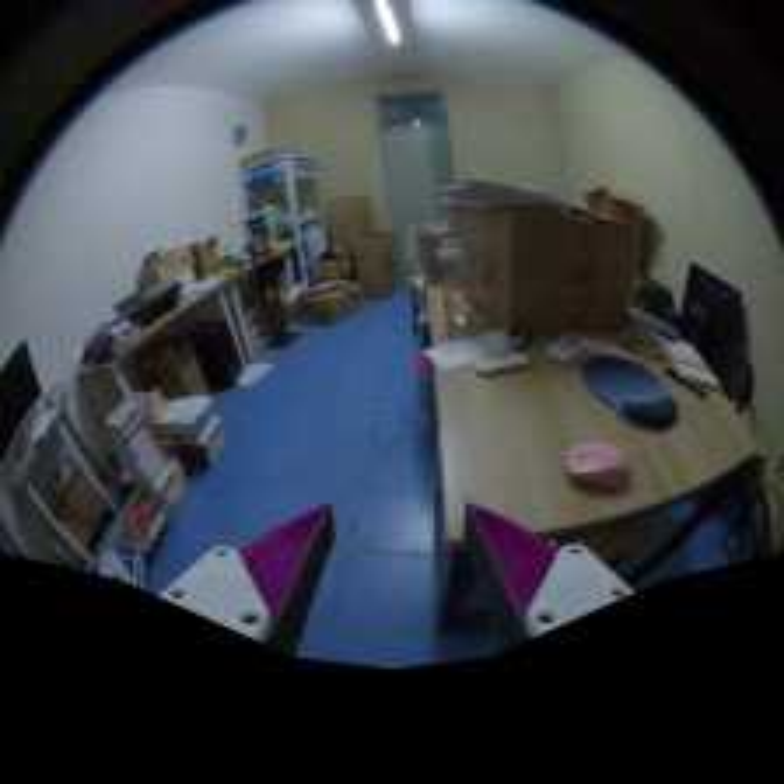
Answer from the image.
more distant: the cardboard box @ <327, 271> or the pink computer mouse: the cardboard box
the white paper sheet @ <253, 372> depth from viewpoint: 224 cm
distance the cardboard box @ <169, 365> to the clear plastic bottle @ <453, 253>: 184 cm
